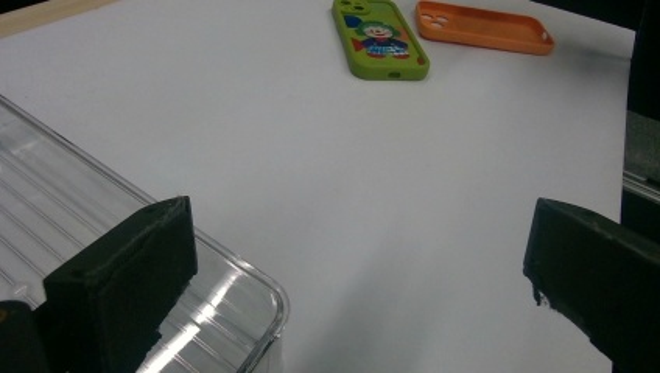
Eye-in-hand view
is the spot at pixel x=125, y=162 nearer to camera compared to the spot at pixel x=153, y=53
A. Yes
B. No
A.
How far does the camera sit from the spot at pixel x=245, y=316?
A. 7 inches
B. 3 inches
A.
What's the depth to the spot at pixel x=203, y=345?
A. 4 inches
B. 10 inches
C. 6 inches
D. 2 inches
C.
